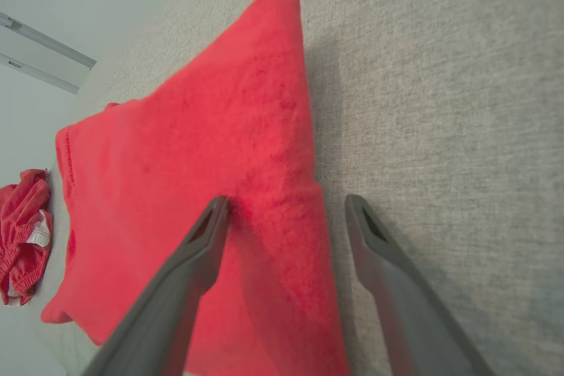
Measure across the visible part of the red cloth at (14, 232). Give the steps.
Physical span ≈ 19.2 cm
Opposite edges: (10, 184), (22, 304)
Apparent span = √((22 − 10)² + (304 − 184)²) = 121 px
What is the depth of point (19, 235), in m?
0.361
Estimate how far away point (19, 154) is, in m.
0.883
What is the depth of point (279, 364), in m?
0.099
